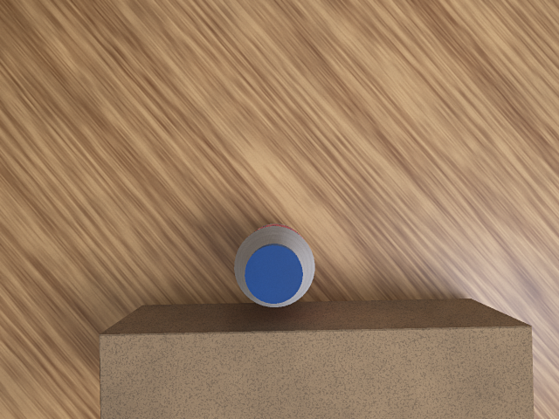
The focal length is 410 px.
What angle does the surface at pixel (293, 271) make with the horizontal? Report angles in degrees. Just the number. 0
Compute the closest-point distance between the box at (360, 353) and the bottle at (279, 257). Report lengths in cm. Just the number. 1.1
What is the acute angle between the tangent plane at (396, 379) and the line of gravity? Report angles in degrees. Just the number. 90
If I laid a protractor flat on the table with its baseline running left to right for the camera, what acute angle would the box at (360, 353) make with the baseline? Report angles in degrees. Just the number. 1
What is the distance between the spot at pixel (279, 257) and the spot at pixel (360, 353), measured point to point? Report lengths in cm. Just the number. 7.5
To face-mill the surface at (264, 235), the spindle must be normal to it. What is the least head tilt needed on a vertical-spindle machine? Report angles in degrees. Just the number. 61
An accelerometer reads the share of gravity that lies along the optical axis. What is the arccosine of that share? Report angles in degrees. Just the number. 0
